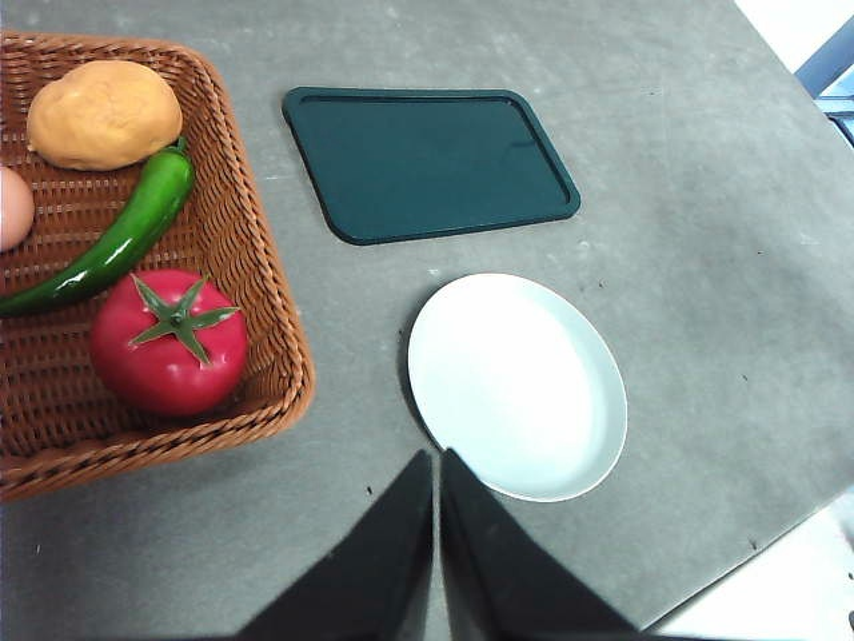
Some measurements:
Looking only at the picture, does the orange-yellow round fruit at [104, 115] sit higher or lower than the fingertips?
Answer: Higher
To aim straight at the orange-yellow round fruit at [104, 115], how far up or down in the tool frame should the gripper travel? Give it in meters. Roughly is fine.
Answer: 0.06 m up
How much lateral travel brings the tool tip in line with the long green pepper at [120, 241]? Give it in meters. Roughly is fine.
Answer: 0.19 m to the left
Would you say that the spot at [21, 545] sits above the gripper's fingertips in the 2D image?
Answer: No
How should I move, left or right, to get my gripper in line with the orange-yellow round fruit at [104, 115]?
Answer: Left
